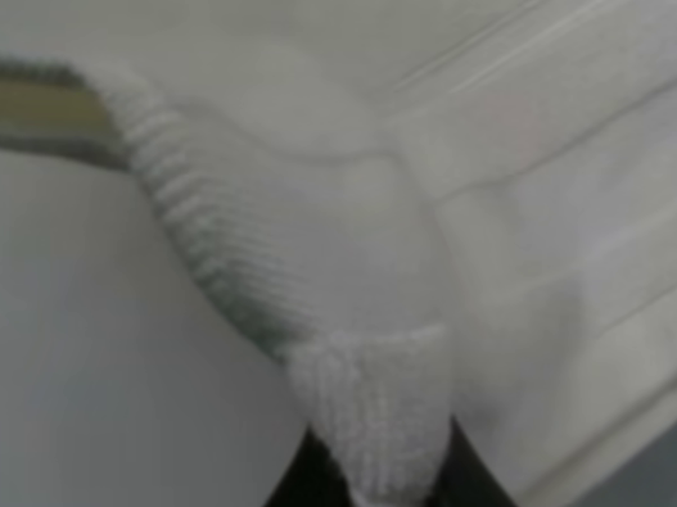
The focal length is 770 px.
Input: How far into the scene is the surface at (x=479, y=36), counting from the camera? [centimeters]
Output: 22.0 cm
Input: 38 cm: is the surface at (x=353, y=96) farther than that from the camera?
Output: no
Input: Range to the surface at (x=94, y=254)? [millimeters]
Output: 230 mm
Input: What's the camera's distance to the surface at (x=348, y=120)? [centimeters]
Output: 21.9 cm
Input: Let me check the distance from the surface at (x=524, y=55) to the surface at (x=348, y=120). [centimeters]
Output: 5.3 cm
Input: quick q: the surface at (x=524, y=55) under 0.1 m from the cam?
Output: no
